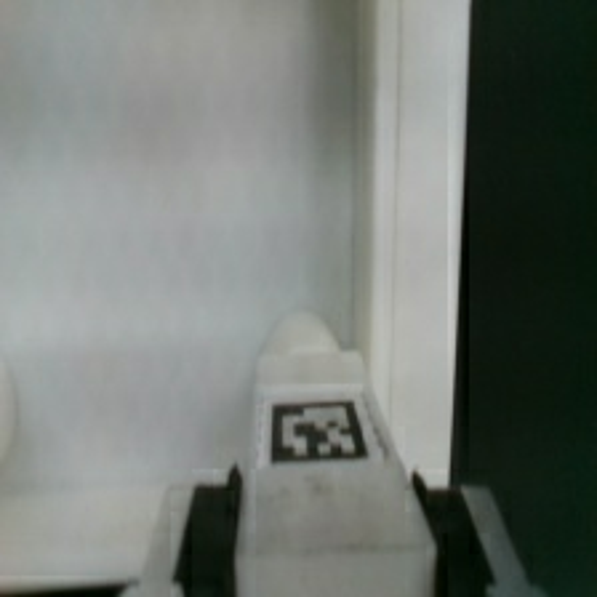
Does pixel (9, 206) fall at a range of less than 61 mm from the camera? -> no
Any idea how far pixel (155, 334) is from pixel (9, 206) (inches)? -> 2.1 in
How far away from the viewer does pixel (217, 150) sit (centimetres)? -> 14.6 cm
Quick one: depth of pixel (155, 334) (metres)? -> 0.152 m
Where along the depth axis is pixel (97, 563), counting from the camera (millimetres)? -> 128 mm
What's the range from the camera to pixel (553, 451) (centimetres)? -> 17.8 cm
